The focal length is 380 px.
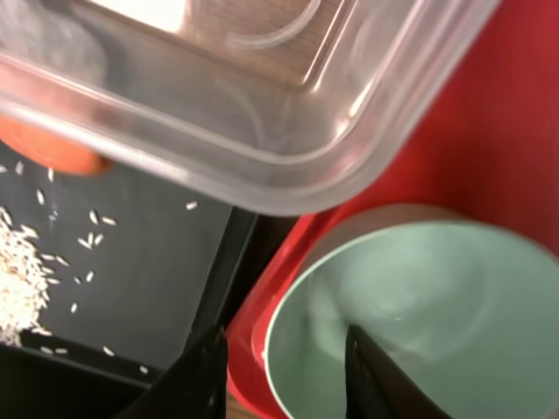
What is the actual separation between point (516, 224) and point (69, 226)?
20.6cm

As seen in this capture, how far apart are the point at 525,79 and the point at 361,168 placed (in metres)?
0.115

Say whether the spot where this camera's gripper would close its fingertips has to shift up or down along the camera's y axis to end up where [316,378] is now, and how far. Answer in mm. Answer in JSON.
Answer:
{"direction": "down", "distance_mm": 47}

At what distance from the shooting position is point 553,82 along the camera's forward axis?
0.142 meters

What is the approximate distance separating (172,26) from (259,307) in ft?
0.420

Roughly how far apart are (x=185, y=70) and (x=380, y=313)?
144 mm

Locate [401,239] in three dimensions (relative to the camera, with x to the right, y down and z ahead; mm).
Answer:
(55, 14, 170)

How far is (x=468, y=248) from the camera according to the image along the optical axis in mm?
164

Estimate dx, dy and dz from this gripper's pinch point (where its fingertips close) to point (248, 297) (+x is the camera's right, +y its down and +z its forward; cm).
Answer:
(-1.6, 0.7, 8.1)

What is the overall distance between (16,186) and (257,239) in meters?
0.112

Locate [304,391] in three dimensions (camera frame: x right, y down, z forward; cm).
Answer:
(1.1, 8.2, 17.0)

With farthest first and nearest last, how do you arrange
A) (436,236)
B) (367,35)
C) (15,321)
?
(15,321) → (436,236) → (367,35)

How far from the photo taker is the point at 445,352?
0.603 feet

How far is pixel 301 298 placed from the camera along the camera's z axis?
0.587 feet

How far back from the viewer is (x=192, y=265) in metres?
0.185

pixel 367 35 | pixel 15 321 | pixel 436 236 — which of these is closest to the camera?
pixel 367 35

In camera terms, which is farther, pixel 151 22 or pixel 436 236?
pixel 436 236

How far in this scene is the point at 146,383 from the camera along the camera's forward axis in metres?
0.217

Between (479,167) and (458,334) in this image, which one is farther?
(458,334)

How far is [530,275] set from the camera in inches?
5.55

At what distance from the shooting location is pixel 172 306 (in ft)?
0.641

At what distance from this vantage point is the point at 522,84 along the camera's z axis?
0.143 meters

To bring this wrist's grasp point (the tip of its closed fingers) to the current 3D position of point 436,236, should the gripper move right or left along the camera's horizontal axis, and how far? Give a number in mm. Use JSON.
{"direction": "right", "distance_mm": 68}

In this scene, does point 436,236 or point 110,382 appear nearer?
point 436,236

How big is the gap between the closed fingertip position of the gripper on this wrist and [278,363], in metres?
0.068

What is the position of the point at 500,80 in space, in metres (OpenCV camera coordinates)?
(0.086, -0.050, 0.143)

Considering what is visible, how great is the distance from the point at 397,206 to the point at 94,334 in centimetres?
17.2
